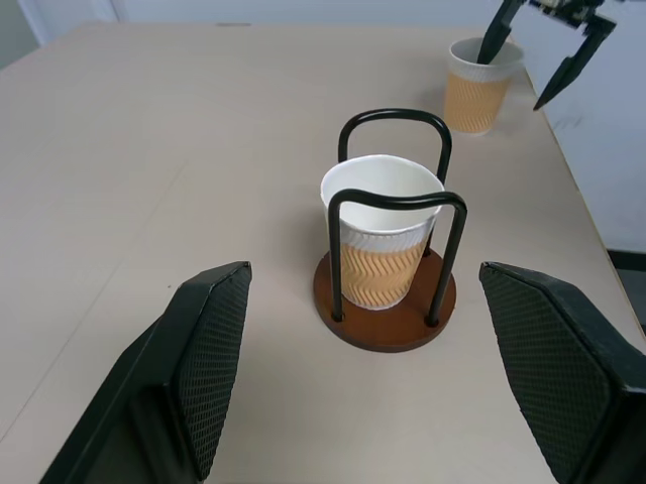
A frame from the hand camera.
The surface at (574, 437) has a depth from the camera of 2.6 inches.
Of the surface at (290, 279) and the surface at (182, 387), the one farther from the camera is the surface at (290, 279).
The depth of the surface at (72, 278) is 12.8 inches.
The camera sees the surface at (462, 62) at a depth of 15.2 inches.
